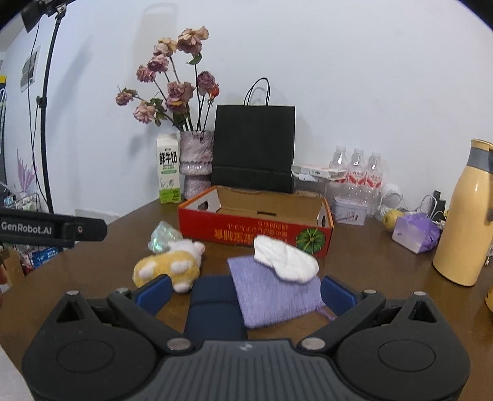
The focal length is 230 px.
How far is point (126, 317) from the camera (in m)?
0.066
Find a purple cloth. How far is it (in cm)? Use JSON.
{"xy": [274, 293], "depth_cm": 29.1}
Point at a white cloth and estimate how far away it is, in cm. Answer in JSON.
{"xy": [287, 258], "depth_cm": 33.3}
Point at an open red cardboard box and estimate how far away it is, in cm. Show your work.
Position in the image: (256, 228)
Edge pixels: (178, 206), (334, 230)
Apparent size = √((334 − 178)² + (230 − 206)²) = 158 px
Real size ≈ 33.3 cm
Distance = focal length × real size ÷ apparent size = 230 × 33.3 ÷ 158 = 48.5 cm
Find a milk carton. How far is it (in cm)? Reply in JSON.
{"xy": [168, 170], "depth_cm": 71.2}
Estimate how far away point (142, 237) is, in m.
0.508
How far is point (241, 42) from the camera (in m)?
0.642
